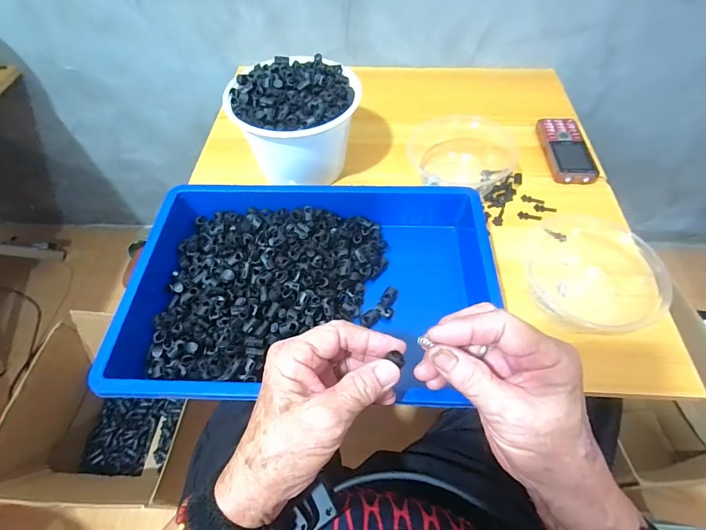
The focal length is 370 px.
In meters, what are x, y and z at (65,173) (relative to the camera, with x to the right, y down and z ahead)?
(-0.739, -0.235, 0.946)

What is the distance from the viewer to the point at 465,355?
0.803 feet

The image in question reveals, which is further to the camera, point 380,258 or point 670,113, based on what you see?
point 670,113

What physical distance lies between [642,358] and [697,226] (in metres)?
0.97

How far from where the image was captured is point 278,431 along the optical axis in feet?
0.73

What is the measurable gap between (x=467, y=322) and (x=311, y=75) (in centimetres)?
38.0

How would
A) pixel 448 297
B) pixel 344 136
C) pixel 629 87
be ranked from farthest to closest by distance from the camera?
1. pixel 629 87
2. pixel 344 136
3. pixel 448 297

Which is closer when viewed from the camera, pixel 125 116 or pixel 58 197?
pixel 125 116

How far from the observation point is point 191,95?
31.01 inches

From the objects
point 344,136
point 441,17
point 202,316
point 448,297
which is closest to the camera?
point 202,316

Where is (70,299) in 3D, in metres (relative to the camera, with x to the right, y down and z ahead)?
(-0.780, 0.094, 1.015)

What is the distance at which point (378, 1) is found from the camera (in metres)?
0.61

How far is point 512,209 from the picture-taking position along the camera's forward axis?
49.3 cm

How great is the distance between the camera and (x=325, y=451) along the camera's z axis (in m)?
0.22

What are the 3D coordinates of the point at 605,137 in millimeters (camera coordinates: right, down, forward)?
(555, -280, 806)

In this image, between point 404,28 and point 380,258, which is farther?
point 404,28

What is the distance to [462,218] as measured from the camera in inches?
17.90

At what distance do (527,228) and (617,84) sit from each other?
487 millimetres

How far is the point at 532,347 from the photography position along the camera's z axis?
0.760ft

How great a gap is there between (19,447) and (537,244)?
0.89m

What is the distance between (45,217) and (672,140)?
1785 millimetres

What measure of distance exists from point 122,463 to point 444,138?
87.4cm

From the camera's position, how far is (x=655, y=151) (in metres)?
0.85
